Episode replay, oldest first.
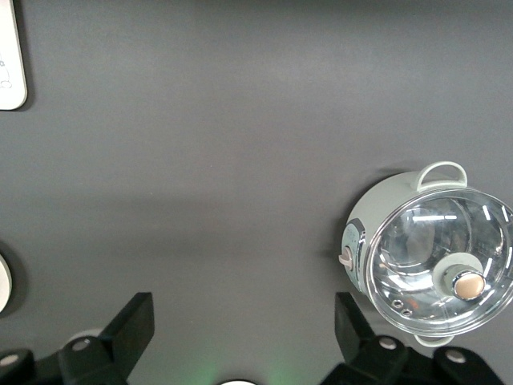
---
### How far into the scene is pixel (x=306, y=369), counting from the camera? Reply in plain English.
Around 66.5 cm.

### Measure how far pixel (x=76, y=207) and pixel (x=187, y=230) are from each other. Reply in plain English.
I'd say 21.3 cm.

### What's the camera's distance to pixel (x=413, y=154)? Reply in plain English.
Pixel (x=413, y=154) sits about 55.1 cm away.

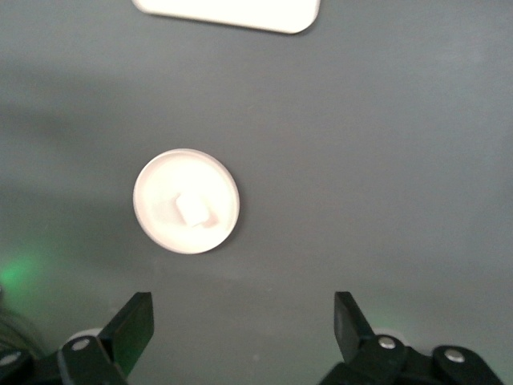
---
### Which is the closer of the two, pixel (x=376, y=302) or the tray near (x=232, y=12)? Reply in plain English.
The tray near (x=232, y=12), by the look of it.

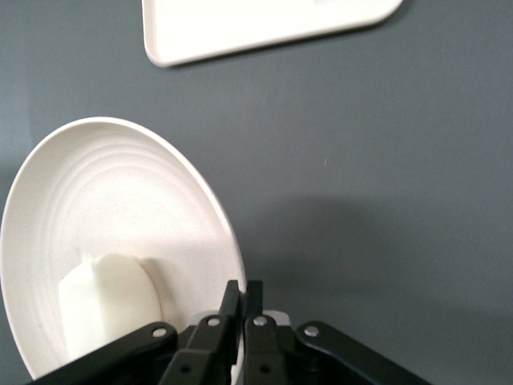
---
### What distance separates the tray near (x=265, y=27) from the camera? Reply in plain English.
The camera is 33.2 cm from the tray near (x=265, y=27).

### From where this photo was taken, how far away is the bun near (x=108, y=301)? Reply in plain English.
Roughly 18.2 cm from the viewpoint.

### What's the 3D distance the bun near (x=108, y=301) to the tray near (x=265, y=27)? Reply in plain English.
It's about 30.0 cm.

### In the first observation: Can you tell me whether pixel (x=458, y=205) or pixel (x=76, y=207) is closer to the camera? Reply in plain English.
Pixel (x=458, y=205).

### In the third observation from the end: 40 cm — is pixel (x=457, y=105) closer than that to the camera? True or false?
false

